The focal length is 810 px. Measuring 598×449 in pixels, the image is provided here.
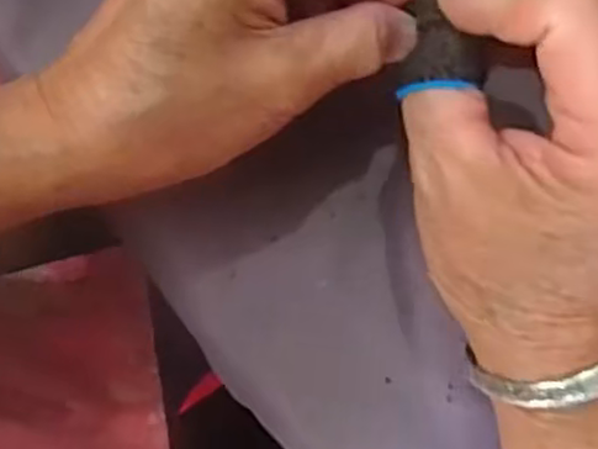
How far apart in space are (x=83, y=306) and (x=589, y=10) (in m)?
0.252

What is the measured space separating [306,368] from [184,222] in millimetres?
68

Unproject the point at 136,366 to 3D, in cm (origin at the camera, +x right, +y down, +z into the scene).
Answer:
(-7.6, 6.5, 37.7)

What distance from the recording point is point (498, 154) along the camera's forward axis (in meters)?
0.227

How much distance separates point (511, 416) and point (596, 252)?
67mm

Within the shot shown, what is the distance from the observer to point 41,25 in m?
0.255

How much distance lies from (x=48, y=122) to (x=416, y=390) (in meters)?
0.166

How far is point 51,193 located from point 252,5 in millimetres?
76

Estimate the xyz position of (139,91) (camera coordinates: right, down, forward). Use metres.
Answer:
(-0.042, -0.035, 0.210)

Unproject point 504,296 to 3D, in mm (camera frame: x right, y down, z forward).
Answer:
(55, 18, 237)

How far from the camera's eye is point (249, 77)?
0.714ft

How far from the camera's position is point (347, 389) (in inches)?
11.95

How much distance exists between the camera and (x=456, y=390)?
1.013 feet

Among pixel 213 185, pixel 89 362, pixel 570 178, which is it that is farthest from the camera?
pixel 89 362

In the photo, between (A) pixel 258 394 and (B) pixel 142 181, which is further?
(A) pixel 258 394

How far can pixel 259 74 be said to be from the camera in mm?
219

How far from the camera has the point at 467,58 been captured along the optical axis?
22.8cm

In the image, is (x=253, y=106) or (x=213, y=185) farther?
(x=213, y=185)

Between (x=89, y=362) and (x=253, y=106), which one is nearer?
(x=253, y=106)

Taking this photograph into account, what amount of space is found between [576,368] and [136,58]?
15.0 centimetres

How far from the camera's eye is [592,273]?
22.7cm

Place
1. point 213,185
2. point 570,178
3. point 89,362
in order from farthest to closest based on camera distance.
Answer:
point 89,362 → point 213,185 → point 570,178

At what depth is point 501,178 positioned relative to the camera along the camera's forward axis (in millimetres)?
225
